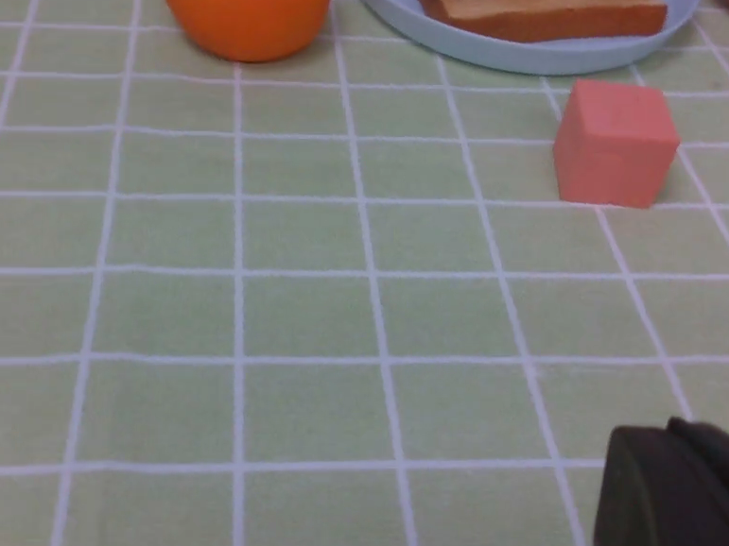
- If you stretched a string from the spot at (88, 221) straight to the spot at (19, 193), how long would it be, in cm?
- approx 3.1 centimeters
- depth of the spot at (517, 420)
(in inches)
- 10.6 inches from the camera.
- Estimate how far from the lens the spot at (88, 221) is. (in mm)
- Maybe 309 millimeters.
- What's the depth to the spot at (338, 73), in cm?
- That's 39.2 centimeters.
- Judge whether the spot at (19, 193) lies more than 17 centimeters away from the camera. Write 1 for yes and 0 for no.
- 1
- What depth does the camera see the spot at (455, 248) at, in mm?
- It's roughly 321 millimeters from the lens.
